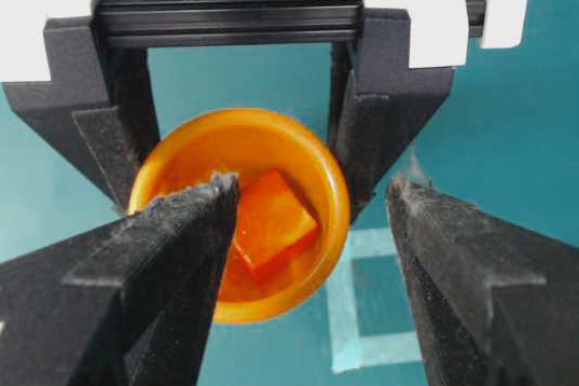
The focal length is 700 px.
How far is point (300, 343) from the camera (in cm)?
27.9
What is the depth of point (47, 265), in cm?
9.7
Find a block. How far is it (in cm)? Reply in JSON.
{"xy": [273, 222], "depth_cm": 17.3}
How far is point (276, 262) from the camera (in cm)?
17.2
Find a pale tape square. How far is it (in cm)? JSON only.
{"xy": [377, 299], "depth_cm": 28.4}
